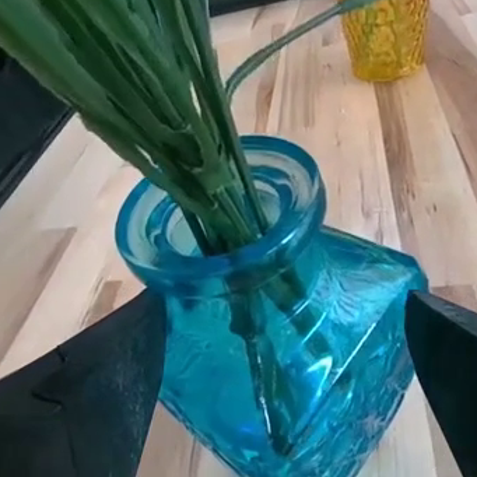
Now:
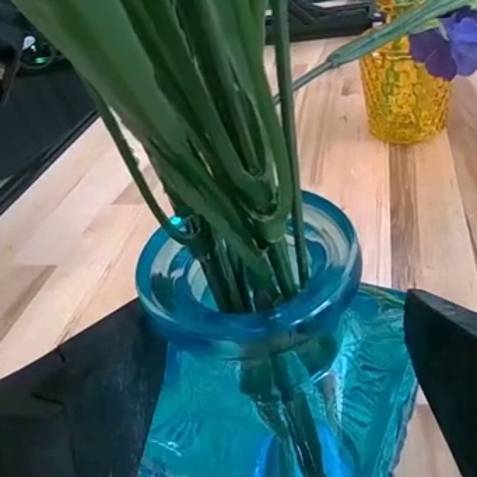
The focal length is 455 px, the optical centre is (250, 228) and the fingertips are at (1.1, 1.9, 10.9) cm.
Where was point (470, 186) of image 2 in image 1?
[453, 109]
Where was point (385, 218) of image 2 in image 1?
[379, 146]
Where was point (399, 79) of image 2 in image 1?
[377, 17]
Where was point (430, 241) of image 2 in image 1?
[422, 159]
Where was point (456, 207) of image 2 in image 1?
[443, 128]
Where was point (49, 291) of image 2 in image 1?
[77, 248]
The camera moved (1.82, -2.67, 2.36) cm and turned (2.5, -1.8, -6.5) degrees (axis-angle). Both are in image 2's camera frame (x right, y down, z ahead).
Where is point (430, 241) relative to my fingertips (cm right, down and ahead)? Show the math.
Same point in image 1: (422, 159)
Lens distortion: small
Corrected for the turn = (422, 159) rotated by (-2.5, 1.8, 6.5) degrees = (443, 199)
Shift in y = 199 − 241 = -42 px
Pixels from centre = 199 − 228 = -29 px
Depth = (focal length × move down − pixels from centre × move ahead) ÷ shift = (455 × (-2.67) − (-29) × 2.36) ÷ (-42) = (-1214.85 − (-68.44)) ÷ (-42) = -1146.41 ÷ (-42) = 27.3 cm
Right of the camera = (x − centre x) × depth ÷ focal length = (430 − 250) × 27.3 ÷ 455 = 10.8 cm
Down from the camera = (y − centre y) × depth ÷ focal length = (241 − 228) × 27.3 ÷ 455 = 0.8 cm
Offset = (right, down, depth) − fingertips = (10.8, 0.8, 27.3) − (1.1, 1.9, 10.9) = (9.7, -1.1, 16.4) cm
Would the fingertips close on that exact spot? no
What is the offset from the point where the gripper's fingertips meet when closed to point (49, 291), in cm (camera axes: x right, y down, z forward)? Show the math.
Same point in image 1: (77, 248)
Lens distortion: small
Corrected for the turn = (77, 248) rotated by (-2.5, 1.8, 6.5) degrees = (91, 249)
Shift in x = 91 − 49 = 42 px
Pixels from centre = 91 − 250 = -159 px
Depth = (focal length × move right − pixels from centre × move ahead) ÷ shift = (455 × 1.82 − (-159) × 2.36) ÷ 42 = (828.1 − (-375.24)) ÷ 42 = 1203.34 ÷ 42 = 28.7 cm
Right of the camera ≈ -12.8 cm
Down from the camera ≈ 4.0 cm
Offset = (right, down, depth) − fingertips = (-12.8, 4.0, 28.7) − (1.1, 1.9, 10.9) = (-13.9, 2.1, 17.8) cm
Would the fingertips close on that exact spot? no
